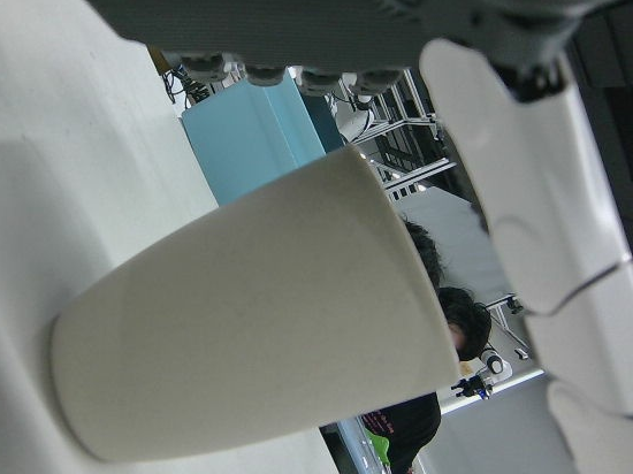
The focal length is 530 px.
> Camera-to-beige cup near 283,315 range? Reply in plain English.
Depth: 0.129 meters.
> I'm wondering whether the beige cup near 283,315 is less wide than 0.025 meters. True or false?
false
